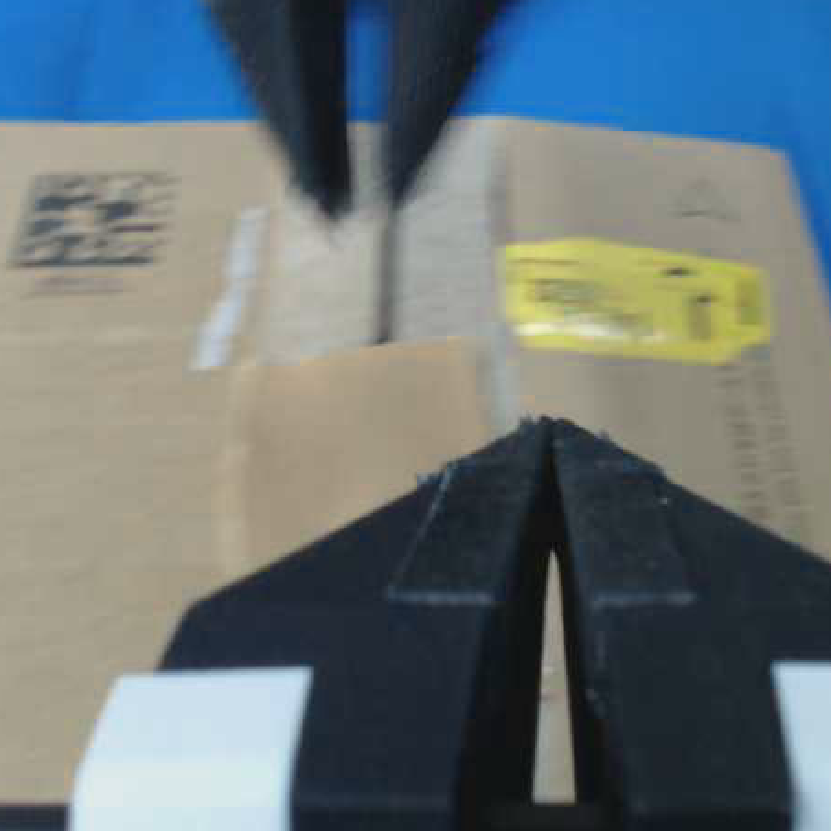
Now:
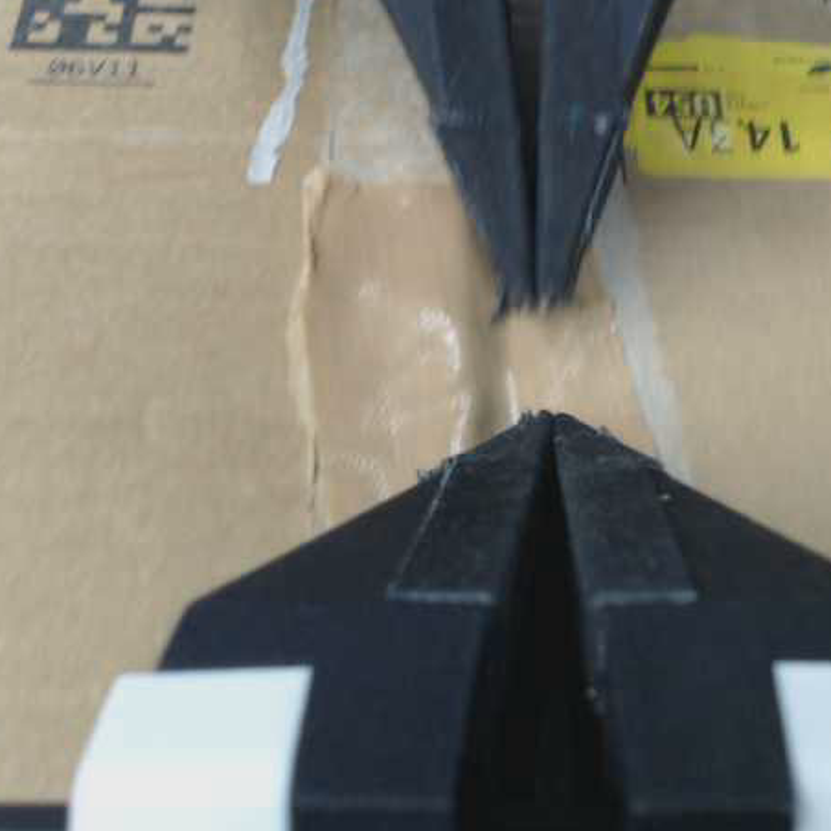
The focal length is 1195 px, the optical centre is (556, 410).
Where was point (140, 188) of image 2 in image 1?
[109, 378]
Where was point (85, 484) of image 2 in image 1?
[54, 619]
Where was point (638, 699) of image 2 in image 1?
on the gripper
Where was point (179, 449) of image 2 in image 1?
[131, 590]
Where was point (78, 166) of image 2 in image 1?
[58, 360]
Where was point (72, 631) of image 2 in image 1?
[39, 739]
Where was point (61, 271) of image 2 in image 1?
[42, 446]
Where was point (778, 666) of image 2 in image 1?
on the gripper
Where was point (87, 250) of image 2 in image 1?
[63, 429]
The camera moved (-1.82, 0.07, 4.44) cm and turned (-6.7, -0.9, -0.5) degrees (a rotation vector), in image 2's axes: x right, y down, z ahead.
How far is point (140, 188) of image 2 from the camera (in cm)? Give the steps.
Match in image 1: (109, 378)
Lens distortion: small
With the camera's turn undone = (109, 378) rotated by (6.7, 0.9, 0.5) degrees = (127, 234)
Disparity in y = 234 − 188 = 46 px
Pixels from centre = 234 − 410 = -176 px
Depth = (focal length × move down − pixels from centre × move ahead) ÷ disparity = (1195 × 0.07 − (-176) × 4.44) ÷ 46 = (83.65 − (-781.44)) ÷ 46 = 865.09 ÷ 46 = 18.8 cm
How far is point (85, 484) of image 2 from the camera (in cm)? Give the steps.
Match in image 1: (54, 619)
Lens distortion: small
With the camera's turn undone = (54, 619) rotated by (6.7, 0.9, 0.5) degrees = (81, 472)
Disparity in y = 472 − 484 = -12 px
Pixels from centre = 472 − 410 = 62 px
Depth = (focal length × move down − pixels from centre × move ahead) ÷ disparity = (1195 × 0.07 − 62 × 4.44) ÷ (-12) = (83.65 − 275.28) ÷ (-12) = -191.63 ÷ (-12) = 16.0 cm
